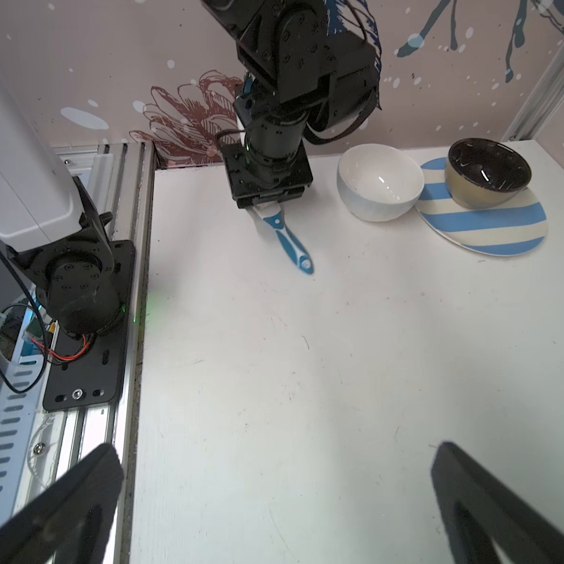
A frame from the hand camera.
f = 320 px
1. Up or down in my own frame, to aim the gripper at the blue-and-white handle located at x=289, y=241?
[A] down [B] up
A
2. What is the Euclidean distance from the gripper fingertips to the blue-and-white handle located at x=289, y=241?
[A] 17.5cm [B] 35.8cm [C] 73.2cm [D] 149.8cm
B
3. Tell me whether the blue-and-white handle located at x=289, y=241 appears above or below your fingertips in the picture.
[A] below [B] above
B
